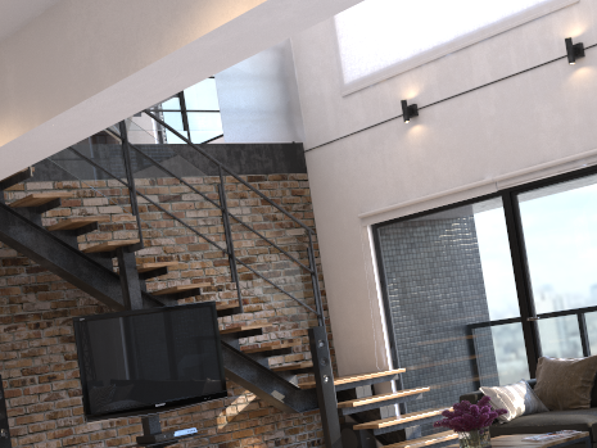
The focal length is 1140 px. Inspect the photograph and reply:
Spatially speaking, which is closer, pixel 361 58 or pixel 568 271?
pixel 568 271

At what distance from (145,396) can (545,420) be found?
113 inches

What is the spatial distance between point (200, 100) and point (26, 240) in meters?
2.52

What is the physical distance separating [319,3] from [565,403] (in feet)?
14.9

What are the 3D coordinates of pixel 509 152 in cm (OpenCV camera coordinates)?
(163, -55, 885)

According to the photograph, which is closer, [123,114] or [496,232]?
[123,114]

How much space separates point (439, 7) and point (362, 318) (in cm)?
281

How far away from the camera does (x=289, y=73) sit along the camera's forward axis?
35.2 feet

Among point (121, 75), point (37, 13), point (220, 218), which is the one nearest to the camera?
point (121, 75)

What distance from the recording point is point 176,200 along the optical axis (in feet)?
28.3

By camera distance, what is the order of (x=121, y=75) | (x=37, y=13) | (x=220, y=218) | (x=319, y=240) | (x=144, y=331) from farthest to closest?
(x=319, y=240), (x=220, y=218), (x=144, y=331), (x=37, y=13), (x=121, y=75)

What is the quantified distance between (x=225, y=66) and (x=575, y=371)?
4120 mm

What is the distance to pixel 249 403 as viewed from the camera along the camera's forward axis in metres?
9.87

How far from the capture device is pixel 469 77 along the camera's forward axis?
913 centimetres

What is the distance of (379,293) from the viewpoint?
10.1 meters

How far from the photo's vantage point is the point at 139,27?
4394 mm

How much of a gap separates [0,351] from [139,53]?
4744 mm

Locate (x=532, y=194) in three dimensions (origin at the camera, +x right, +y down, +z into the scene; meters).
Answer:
(1.80, -0.22, 8.80)

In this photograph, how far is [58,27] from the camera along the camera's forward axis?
4885mm

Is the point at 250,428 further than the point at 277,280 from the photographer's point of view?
Yes

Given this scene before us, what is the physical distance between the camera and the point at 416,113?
9.58 metres

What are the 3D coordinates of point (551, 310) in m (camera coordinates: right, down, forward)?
(1.95, 0.66, 8.70)

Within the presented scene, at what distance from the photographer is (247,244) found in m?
8.96
